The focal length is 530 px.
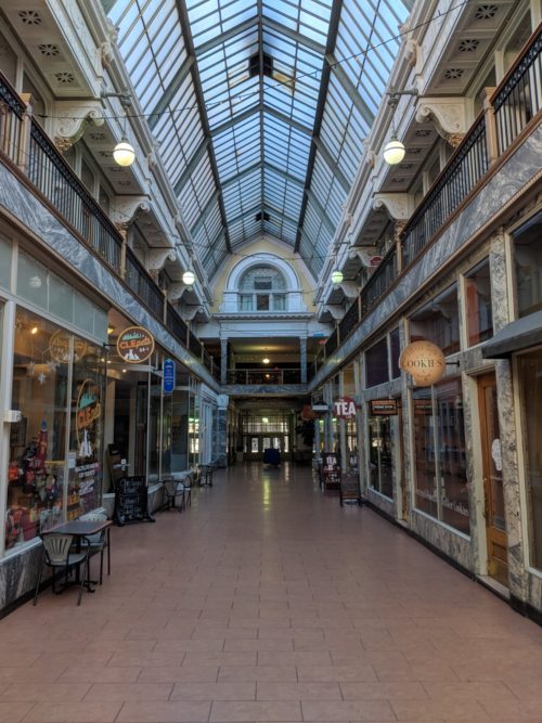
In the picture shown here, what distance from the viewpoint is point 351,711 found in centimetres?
354

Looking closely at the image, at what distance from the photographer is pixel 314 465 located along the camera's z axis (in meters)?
26.2

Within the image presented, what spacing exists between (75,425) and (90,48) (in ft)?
20.0

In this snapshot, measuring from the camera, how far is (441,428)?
27.8ft

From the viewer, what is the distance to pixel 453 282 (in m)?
7.79

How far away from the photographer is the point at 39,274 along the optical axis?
673 cm

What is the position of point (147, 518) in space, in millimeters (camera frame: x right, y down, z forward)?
(-2679, 3423, 11500)

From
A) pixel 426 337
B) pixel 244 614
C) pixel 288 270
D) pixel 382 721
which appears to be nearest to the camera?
pixel 382 721

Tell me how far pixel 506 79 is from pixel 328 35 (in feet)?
33.9

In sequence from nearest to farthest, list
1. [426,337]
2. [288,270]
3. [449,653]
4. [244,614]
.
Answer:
[449,653]
[244,614]
[426,337]
[288,270]

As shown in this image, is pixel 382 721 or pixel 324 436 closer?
pixel 382 721

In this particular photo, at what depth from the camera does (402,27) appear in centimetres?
900

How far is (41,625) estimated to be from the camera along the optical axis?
5.21 m

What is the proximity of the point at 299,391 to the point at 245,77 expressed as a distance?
56.4 ft

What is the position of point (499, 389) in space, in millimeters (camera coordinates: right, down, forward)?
(2603, 321, 6023)

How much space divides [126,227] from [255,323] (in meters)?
20.0

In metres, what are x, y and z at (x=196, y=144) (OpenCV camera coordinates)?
(-2.65, -7.74, 18.86)

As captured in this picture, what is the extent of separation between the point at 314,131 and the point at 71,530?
1731 cm

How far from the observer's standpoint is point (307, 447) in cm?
3734

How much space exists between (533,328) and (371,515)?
8.72m

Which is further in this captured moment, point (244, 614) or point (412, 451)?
point (412, 451)

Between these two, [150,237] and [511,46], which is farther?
[150,237]

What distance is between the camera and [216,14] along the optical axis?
1443 centimetres
